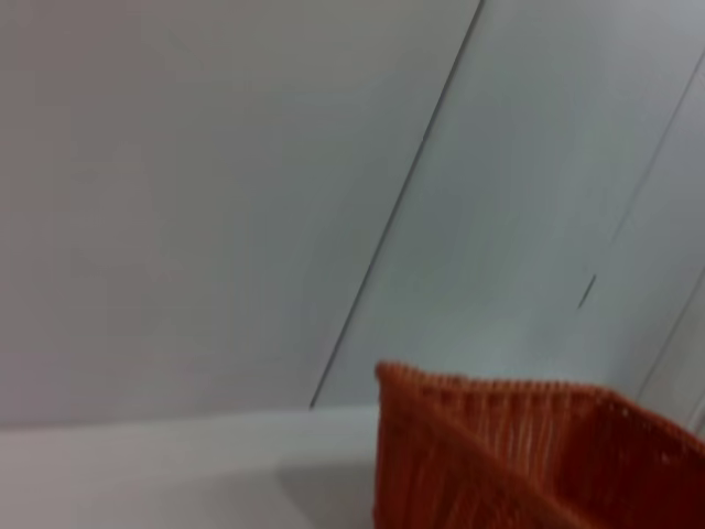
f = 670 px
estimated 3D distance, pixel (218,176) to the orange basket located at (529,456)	29.4 cm
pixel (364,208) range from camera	44.5 cm
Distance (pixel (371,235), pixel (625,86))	31.4 cm
